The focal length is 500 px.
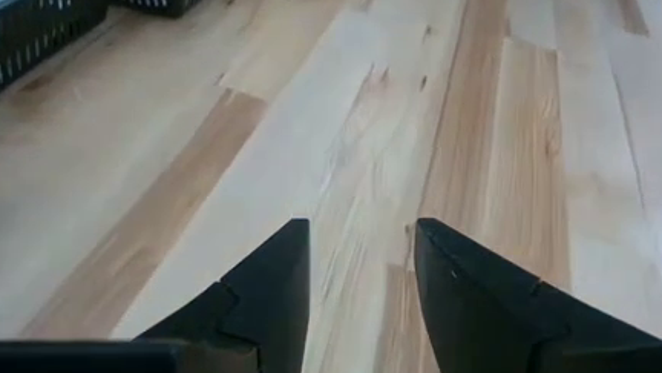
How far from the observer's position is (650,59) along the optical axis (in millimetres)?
419

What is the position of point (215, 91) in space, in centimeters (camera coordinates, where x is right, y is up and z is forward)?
(-7.1, 5.8, 30.0)

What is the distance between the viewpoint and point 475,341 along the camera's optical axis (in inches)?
3.05

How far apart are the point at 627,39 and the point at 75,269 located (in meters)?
0.470

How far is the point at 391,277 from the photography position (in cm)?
22.7

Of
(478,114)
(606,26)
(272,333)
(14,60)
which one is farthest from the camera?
(606,26)

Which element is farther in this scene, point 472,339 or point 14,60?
point 14,60

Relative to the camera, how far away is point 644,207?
28.4 centimetres

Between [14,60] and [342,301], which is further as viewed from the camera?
[14,60]

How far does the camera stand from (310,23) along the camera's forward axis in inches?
14.74

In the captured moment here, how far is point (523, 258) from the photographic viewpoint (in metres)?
0.246

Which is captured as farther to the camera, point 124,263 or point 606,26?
point 606,26

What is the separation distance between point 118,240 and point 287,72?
159 mm

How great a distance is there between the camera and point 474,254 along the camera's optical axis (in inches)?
3.46

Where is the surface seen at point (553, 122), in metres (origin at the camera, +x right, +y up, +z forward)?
(0.149, 0.043, 0.331)

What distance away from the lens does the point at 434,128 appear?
12.07 inches

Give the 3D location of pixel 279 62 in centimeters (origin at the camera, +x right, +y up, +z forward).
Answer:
(-3.5, 8.4, 33.2)

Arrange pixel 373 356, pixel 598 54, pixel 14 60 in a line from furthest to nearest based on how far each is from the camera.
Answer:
pixel 598 54 → pixel 14 60 → pixel 373 356

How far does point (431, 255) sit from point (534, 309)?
29mm

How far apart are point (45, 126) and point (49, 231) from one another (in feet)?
0.237

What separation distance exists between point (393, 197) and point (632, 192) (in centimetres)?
14.7

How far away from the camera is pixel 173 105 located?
0.285m

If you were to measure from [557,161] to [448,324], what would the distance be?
246 mm
